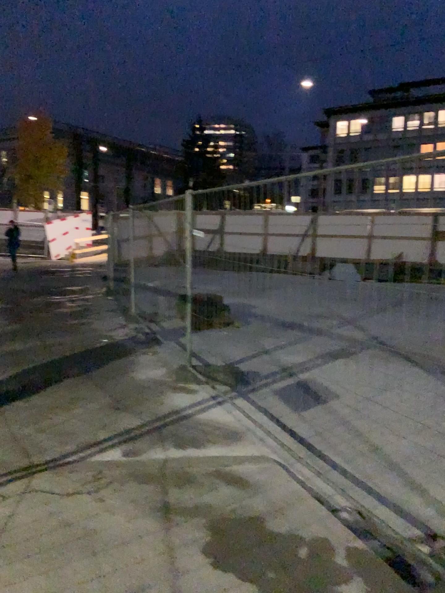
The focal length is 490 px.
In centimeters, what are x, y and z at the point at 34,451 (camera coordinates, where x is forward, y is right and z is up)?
(347, -131, -114)

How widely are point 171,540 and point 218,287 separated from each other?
233 centimetres

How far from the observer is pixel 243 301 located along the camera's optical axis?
3.92 metres

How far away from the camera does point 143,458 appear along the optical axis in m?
3.37

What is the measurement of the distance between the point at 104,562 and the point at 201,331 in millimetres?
2673

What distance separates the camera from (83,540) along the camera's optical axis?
241cm

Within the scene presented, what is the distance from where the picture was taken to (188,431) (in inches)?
153

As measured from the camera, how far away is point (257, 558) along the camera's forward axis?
7.52ft

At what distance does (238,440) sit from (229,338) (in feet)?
2.82

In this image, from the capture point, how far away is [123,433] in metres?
3.82

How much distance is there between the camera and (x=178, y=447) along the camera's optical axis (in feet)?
11.7

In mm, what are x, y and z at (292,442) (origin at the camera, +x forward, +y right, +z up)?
(3666, 524, -1135)

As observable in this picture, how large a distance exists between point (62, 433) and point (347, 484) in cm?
214

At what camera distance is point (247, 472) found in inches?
126

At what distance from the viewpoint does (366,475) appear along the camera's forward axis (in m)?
3.19

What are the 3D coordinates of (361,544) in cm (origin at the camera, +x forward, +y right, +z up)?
(245, 70, -126)

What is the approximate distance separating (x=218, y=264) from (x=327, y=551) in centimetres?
260
